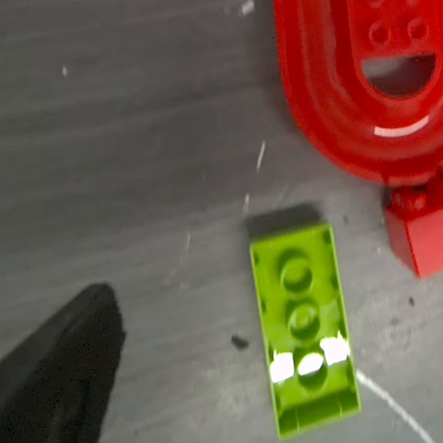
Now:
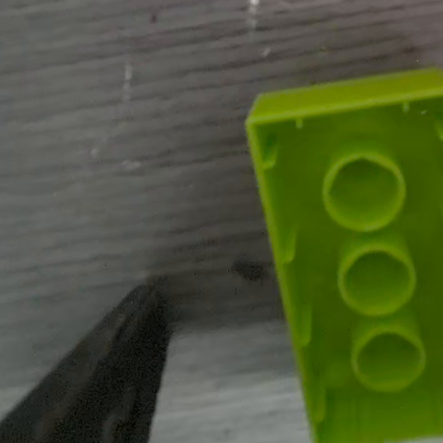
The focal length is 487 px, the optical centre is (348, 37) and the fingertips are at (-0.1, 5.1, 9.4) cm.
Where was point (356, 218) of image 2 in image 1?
[295, 291]
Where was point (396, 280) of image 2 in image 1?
[314, 325]
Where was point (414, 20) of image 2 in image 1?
[314, 203]
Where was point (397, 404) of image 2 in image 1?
[319, 405]
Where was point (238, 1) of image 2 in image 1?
[241, 200]
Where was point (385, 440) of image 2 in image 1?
[313, 422]
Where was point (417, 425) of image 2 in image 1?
[329, 412]
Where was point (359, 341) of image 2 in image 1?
[298, 364]
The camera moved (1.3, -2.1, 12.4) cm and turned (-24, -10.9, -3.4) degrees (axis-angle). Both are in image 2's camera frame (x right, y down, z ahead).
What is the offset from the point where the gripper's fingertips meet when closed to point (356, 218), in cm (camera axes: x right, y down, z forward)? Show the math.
Same point in image 1: (295, 291)
Lens distortion: small, but non-square pixels can throw off triangulation
Estimated depth ≈ 8.0 cm
Right of the camera ≈ 0.1 cm
Down from the camera ≈ 2.8 cm
From the fingertips = (right, down, depth) - fingertips = (0.1, 2.8, 8.0) - (-0.1, 5.1, 9.4) = (0.2, -2.3, -1.4) cm
Would closing now pinch that exact spot? no
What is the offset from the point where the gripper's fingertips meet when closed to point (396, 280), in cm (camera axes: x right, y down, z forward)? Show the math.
Same point in image 1: (314, 325)
Lens distortion: small, but non-square pixels can throw off triangulation
Estimated depth ≈ 8.4 cm
Right of the camera ≈ 0.8 cm
Down from the camera ≈ 3.9 cm
From the fingertips = (right, down, depth) - fingertips = (0.8, 3.9, 8.4) - (-0.1, 5.1, 9.4) = (0.9, -1.2, -1.0) cm
Would closing now pinch that exact spot? maybe
